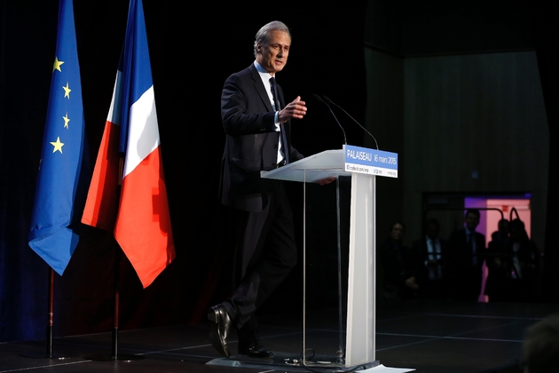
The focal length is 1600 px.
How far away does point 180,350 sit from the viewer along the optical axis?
307 inches

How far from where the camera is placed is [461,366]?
22.1 feet

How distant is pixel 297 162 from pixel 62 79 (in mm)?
1520

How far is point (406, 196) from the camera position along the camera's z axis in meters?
21.8

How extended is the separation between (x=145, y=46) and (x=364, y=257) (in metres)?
1.65

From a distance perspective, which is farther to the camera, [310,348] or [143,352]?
[143,352]

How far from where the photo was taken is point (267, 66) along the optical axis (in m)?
6.94

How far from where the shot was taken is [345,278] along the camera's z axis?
20.3ft

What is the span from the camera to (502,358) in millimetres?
7305

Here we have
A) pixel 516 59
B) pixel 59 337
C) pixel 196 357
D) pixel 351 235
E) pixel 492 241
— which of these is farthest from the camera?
pixel 516 59

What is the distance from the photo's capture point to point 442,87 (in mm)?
21766

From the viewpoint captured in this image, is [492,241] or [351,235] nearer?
[351,235]

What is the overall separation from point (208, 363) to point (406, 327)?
3679mm

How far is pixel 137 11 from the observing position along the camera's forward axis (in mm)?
7203

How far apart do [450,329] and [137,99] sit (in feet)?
11.9

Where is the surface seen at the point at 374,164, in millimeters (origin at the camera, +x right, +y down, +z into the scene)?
(368, -84, 6176)

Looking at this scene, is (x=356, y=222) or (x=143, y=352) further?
(x=143, y=352)

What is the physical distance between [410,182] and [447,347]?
13942mm

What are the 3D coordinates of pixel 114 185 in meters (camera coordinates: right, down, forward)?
(-0.75, -0.01, 7.23)

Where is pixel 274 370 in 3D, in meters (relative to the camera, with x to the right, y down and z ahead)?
(-0.02, 0.73, 6.36)

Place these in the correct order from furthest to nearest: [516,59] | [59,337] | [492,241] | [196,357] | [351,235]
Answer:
[516,59] > [492,241] > [59,337] > [196,357] > [351,235]

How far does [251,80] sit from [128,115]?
0.60 meters

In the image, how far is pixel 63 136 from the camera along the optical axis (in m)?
7.01
